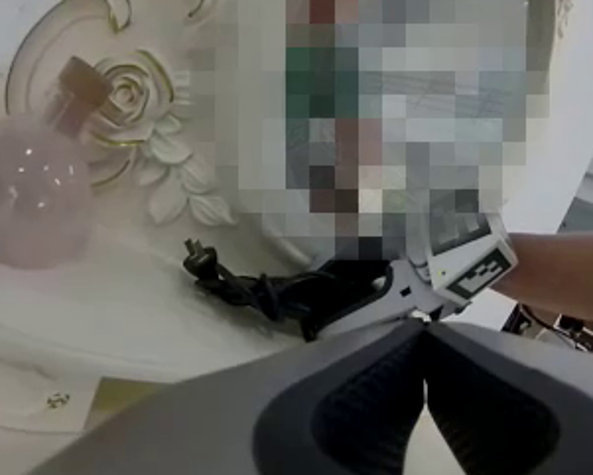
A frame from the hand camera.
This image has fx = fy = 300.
Of the surface at (225, 131) and the surface at (363, 253), the one sitting further away is the surface at (363, 253).
Looking through the camera, the surface at (150, 158) is about 23 cm away.
The distance from the surface at (436, 251) to the surface at (150, 158) is 23 cm.
Given the surface at (436, 251) and the surface at (572, 148), the farther one from the lens is the surface at (572, 148).
The surface at (225, 101) has a depth from the camera of 23 cm.
Looking through the camera, the surface at (444, 280) is about 20 cm away.
